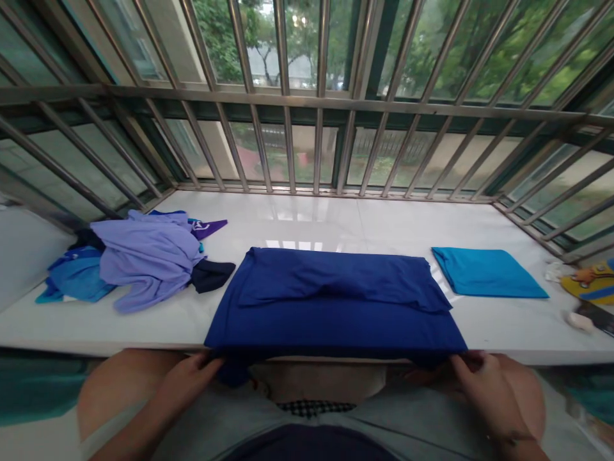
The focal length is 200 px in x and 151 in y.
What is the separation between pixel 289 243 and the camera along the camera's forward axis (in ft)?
4.23

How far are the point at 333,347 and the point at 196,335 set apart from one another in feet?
0.94

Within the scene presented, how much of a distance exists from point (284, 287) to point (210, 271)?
0.20m

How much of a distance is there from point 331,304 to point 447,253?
0.41 meters

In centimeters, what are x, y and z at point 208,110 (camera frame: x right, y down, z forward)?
(-29.8, -48.4, 61.5)

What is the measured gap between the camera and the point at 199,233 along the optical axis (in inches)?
26.42

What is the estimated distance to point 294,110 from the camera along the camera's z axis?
61.1 centimetres

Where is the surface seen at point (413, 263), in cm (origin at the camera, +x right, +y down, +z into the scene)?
(30.2, 12.2, 54.1)

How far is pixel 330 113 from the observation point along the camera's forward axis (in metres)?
0.60

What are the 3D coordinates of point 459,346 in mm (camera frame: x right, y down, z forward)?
(320, 322, 401)

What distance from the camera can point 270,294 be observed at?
19.26 inches

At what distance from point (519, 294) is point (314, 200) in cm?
78.3

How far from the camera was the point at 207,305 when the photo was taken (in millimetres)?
496

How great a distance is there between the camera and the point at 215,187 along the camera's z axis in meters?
0.89

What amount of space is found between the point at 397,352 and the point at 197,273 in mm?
526

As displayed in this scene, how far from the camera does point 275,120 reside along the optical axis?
0.66m

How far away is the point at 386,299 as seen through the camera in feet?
1.54
